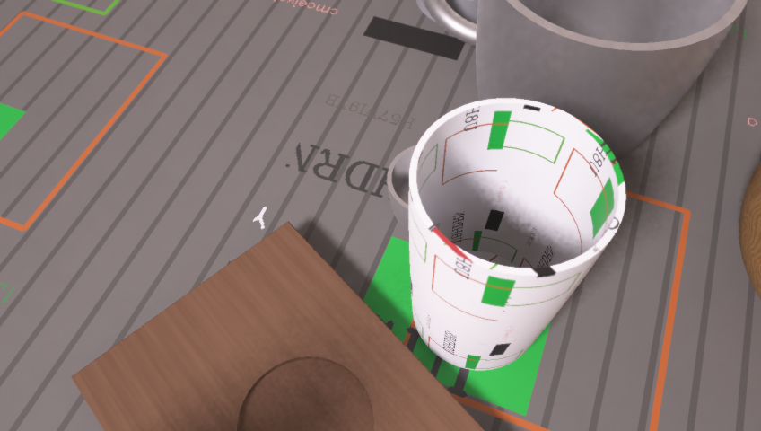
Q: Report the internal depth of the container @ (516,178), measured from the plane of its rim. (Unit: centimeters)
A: 8.7 cm
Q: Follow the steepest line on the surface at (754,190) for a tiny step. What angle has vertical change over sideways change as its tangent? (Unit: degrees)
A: 86 deg
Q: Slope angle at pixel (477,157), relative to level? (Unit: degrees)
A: 88 deg
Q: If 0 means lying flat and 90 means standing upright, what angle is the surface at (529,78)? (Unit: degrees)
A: 87 deg
